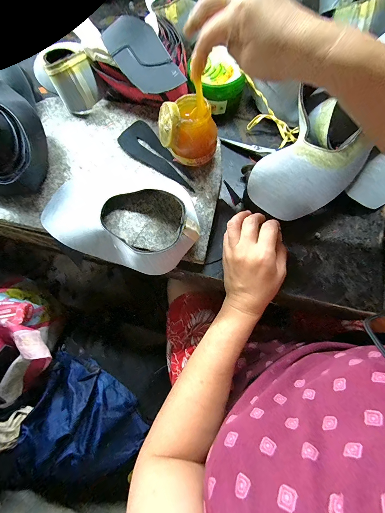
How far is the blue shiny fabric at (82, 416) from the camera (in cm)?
40.7
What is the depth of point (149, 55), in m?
0.36
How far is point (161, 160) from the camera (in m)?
0.39
